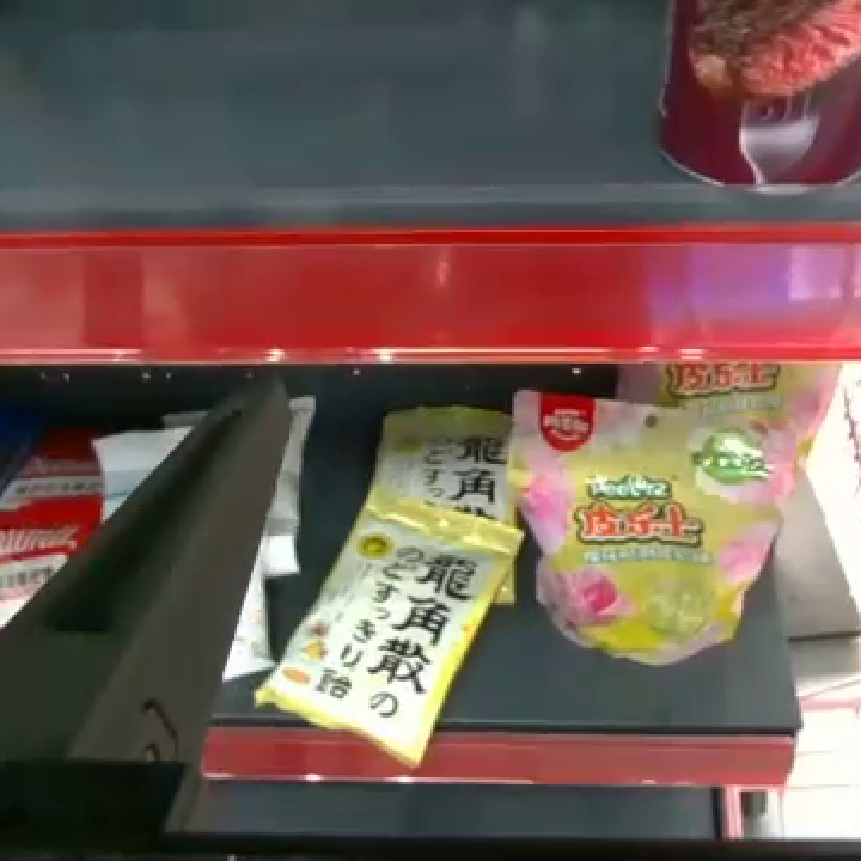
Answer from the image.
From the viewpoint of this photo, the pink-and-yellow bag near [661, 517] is 19.5 inches away.
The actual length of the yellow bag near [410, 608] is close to 7.2 inches.
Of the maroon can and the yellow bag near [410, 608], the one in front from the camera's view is the maroon can.
